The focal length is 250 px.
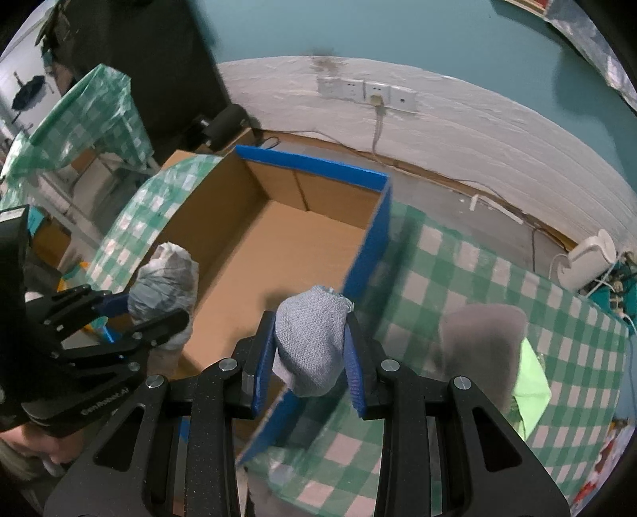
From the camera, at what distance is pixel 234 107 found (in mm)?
898

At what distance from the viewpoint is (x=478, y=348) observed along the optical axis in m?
0.20

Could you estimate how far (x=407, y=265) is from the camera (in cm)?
29.0

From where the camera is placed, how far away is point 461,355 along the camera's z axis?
21.2 cm

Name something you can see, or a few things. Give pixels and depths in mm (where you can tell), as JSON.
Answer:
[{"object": "grey cloth", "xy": [482, 338], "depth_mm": 203}, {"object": "rolled light-blue cloth", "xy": [311, 338], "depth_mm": 108}, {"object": "green cloth", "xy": [532, 386]}, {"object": "green checked tablecloth", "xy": [458, 275], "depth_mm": 278}, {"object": "white kettle", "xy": [585, 263]}]

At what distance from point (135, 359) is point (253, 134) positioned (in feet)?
3.86

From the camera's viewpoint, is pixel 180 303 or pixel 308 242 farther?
pixel 308 242

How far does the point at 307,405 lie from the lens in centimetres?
24.1

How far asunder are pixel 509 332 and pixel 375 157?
2.744ft

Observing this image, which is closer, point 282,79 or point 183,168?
point 183,168

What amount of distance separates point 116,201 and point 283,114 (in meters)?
1.12

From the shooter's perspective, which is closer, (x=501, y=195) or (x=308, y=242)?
(x=308, y=242)

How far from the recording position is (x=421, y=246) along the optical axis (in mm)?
297

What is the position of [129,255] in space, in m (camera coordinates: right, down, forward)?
(-0.374, -0.004, 0.418)

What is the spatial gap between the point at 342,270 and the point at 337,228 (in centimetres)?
6.6

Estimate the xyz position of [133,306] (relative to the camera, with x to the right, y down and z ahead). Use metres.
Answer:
(-0.133, 0.036, 0.150)

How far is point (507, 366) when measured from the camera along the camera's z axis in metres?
0.17

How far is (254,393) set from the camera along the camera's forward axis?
6.9 centimetres
